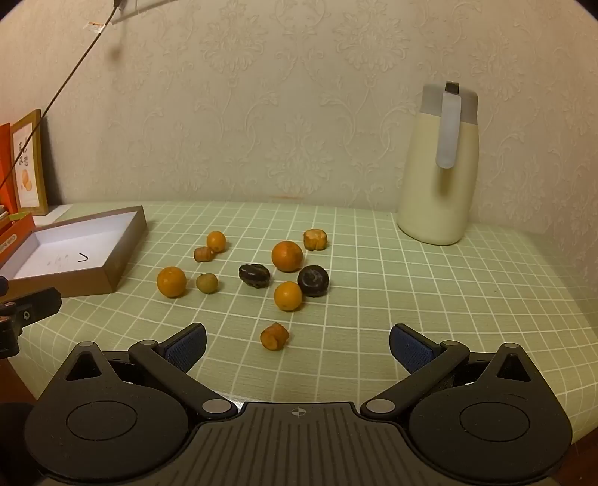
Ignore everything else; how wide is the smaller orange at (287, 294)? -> 3.3 centimeters.
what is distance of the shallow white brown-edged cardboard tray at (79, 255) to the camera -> 41.8 centimeters.
